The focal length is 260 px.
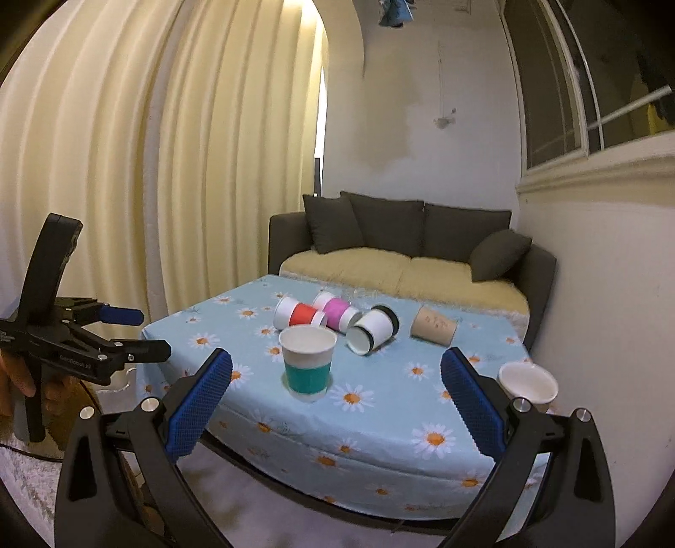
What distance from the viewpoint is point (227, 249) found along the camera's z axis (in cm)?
121.7

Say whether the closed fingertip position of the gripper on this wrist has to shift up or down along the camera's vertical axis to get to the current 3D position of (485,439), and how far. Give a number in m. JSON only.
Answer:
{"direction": "down", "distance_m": 0.018}

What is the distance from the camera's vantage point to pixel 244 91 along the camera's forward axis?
100.8 centimetres

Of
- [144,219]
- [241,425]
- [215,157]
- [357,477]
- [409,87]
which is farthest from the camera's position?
[409,87]

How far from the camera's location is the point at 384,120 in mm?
1507

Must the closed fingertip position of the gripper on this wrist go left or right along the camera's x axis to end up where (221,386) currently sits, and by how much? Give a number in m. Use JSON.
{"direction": "left", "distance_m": 0.049}

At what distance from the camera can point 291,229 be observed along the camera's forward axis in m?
1.243

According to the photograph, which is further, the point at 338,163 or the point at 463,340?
the point at 338,163

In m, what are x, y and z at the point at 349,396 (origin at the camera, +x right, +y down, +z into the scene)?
(0.022, 0.167, 0.347)

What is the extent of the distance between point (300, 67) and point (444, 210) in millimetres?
1390

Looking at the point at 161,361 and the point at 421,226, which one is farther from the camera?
the point at 421,226

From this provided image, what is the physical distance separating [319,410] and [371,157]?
5.490 ft

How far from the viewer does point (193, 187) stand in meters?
0.944

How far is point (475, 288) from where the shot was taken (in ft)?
3.102

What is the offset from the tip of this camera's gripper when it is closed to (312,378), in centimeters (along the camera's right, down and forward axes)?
(-2.9, 8.8, 18.3)

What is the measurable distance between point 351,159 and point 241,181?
32.78 inches

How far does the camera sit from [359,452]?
272 mm

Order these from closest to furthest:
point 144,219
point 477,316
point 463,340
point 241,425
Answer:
point 241,425 < point 463,340 < point 477,316 < point 144,219

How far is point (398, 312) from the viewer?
641mm

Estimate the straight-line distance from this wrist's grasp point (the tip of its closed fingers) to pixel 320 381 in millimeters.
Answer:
215

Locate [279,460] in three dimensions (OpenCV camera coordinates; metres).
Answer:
(-0.093, 0.304, 0.353)

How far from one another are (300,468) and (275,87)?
1.727m

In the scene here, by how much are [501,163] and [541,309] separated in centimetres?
100.0

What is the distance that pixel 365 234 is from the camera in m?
1.517

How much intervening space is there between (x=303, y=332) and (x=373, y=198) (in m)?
1.344

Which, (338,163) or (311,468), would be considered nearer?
(311,468)

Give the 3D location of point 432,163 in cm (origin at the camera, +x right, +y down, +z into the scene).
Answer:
(62.9, -75.0, 146.4)
